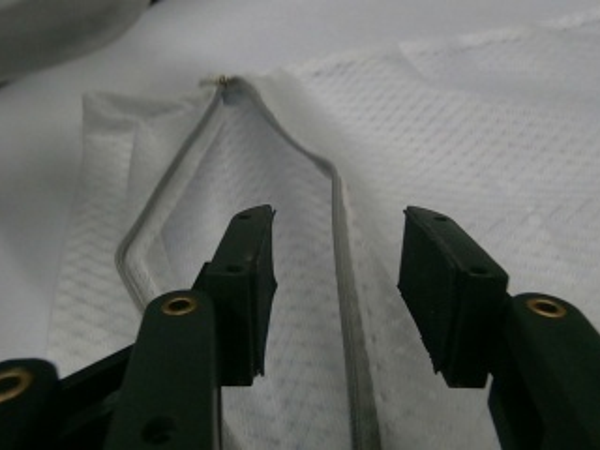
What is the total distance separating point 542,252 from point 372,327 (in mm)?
80

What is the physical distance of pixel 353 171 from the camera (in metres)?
0.189

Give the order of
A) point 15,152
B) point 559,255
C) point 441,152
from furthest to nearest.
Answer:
point 15,152
point 441,152
point 559,255

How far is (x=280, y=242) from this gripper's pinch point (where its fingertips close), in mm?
56

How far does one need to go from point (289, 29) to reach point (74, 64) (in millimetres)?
146

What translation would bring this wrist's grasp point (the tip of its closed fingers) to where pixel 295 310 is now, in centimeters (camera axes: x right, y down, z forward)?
(-1.1, 2.4, 3.5)

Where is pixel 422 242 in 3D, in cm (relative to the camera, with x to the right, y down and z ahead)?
(2.7, 0.4, 9.1)

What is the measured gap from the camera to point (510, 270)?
15.2 centimetres

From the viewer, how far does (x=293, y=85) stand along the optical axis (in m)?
0.233

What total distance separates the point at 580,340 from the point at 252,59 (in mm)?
243

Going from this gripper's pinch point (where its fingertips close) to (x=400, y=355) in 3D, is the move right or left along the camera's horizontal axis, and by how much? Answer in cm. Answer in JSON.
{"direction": "right", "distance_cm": 2.0}

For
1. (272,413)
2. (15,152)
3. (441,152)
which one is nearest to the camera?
(272,413)

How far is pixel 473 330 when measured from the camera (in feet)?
0.245

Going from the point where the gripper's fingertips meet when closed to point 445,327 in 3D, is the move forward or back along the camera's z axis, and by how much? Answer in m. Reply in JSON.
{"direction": "back", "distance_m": 0.034}

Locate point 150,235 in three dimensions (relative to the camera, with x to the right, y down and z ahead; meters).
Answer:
(-0.060, 0.004, 0.165)

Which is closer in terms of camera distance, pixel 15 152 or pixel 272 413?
pixel 272 413

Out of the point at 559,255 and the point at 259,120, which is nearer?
the point at 559,255

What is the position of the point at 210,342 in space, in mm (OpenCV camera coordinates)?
(-14, 18, 62)

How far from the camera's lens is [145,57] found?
26.9cm

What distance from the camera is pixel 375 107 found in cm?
21.5

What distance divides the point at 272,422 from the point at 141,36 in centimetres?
27.2

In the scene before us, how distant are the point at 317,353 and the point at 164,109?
162mm

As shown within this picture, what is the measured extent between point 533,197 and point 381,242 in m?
0.070

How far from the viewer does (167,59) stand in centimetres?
26.6

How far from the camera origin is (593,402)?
0.162 ft

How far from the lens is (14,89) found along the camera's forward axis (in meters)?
0.259

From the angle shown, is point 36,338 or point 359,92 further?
point 359,92
